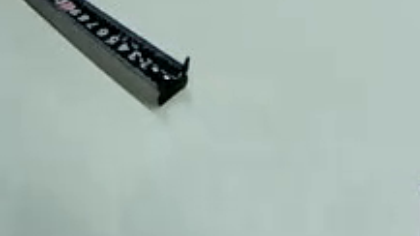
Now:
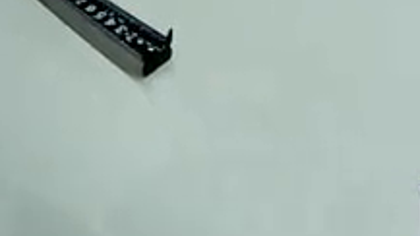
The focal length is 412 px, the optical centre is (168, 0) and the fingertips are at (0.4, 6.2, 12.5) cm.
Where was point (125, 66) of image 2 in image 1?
[140, 94]
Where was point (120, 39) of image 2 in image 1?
[135, 66]
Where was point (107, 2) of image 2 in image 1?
[120, 26]
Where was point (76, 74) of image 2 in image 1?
[86, 99]
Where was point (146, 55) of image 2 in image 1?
[161, 83]
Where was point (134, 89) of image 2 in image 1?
[148, 118]
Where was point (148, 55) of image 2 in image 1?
[163, 83]
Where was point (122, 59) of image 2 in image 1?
[137, 86]
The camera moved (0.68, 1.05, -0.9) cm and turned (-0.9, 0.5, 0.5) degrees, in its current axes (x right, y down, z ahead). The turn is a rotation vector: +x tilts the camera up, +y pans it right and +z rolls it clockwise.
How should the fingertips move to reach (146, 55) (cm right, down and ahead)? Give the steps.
In image 1: (161, 83)
Lens distortion: too large to triangulate
Estimated depth ~ 24.1 cm
Right of the camera = (x - centre x) * depth / focal length = (146 - 168) * 24.1 / 412 = -1.3 cm
Down from the camera = (y - centre y) * depth / focal length = (55 - 0) * 24.1 / 412 = 3.2 cm
From the fingertips = (right, down, depth) - fingertips = (-1.3, 3.2, 24.1) - (0.4, 6.2, 12.5) = (-1.7, -3.0, 11.6) cm
Is that point where the fingertips would close? no
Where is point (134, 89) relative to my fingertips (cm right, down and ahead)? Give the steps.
In image 1: (148, 118)
Lens distortion: small
With the camera's turn undone = (148, 118) rotated by (0.9, -0.5, -0.5) degrees = (145, 111)
Parallax in y = 111 - 89 = 22 px
Pixels from centre = 111 - 0 = 111 px
Depth = (focal length * move down - pixels from centre * move ahead) / parallax = (412 * 1.05 - 111 * (-0.9)) / 22 = (432.6 - (-99.9)) / 22 = 532.5 / 22 = 24.2 cm
Right of the camera ~ -2.0 cm
Down from the camera ~ 5.4 cm
From the fingertips = (right, down, depth) - fingertips = (-2.0, 5.4, 24.2) - (0.4, 6.2, 12.5) = (-2.4, -0.8, 11.7) cm
Is that point where the fingertips would close? no
